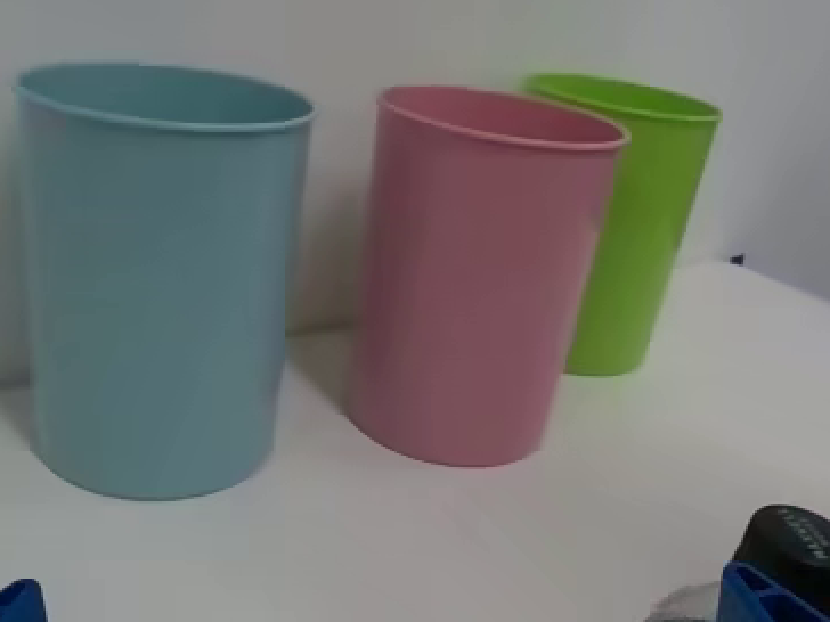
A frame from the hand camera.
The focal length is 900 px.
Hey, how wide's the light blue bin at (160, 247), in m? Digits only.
0.143
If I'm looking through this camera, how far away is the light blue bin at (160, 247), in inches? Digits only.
17.9
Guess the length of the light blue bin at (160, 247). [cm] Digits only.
26.8
